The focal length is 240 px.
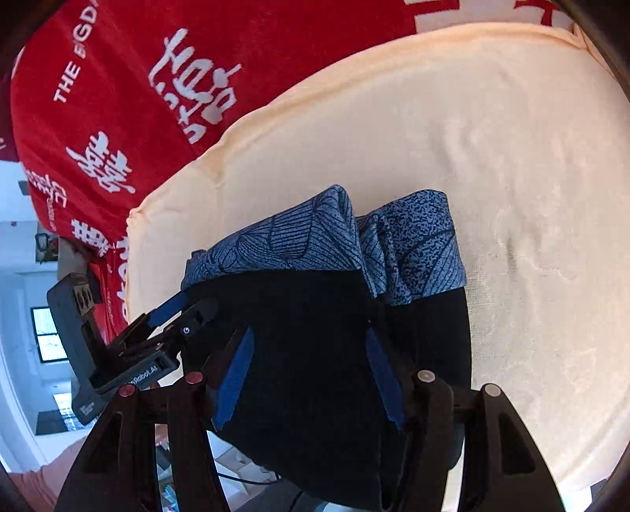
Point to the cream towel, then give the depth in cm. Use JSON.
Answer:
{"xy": [491, 157], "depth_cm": 11.4}

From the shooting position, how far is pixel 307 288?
143mm

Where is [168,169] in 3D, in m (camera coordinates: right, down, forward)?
(-0.254, -0.175, 0.359)

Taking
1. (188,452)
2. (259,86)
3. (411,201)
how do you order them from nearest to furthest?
(188,452) < (411,201) < (259,86)

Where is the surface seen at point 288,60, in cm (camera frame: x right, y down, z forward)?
(-2.1, -19.3, 16.7)

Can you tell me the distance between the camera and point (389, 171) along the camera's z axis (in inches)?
6.23

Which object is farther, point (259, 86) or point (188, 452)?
point (259, 86)

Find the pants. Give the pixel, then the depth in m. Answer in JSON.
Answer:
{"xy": [315, 347], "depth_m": 0.135}

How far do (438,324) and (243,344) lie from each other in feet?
0.294

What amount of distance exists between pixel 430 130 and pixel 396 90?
0.166 ft

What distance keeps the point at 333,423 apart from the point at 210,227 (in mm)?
264

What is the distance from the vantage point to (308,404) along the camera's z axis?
0.428 feet

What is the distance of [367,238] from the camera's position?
111 millimetres

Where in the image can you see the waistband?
[323,240]

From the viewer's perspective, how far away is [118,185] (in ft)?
1.288

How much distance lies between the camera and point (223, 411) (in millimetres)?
69

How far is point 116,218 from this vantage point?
522mm

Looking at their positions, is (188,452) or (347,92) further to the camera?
(347,92)

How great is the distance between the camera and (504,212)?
0.365ft

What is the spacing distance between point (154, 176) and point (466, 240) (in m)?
0.492
